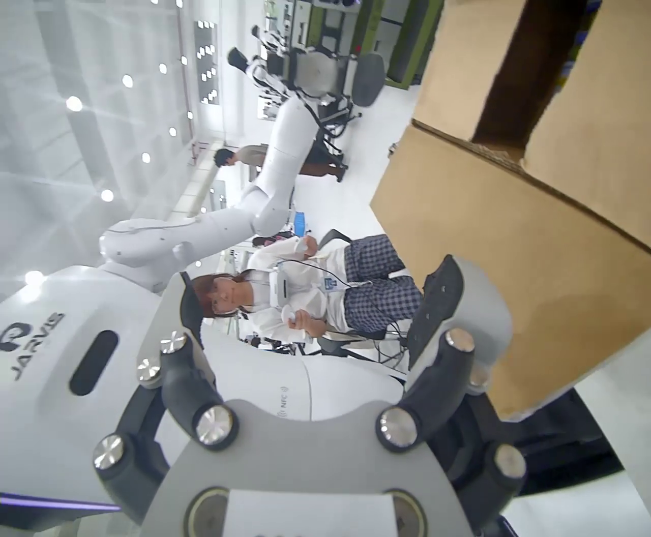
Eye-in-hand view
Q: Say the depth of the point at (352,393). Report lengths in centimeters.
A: 37.8 centimeters
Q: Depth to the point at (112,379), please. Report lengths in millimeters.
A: 247 millimeters
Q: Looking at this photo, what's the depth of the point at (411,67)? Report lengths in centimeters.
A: 137.3 centimeters
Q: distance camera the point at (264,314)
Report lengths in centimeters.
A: 103.6 centimeters
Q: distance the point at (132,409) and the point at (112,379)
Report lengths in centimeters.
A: 24.8 centimeters
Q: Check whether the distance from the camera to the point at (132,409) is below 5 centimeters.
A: no
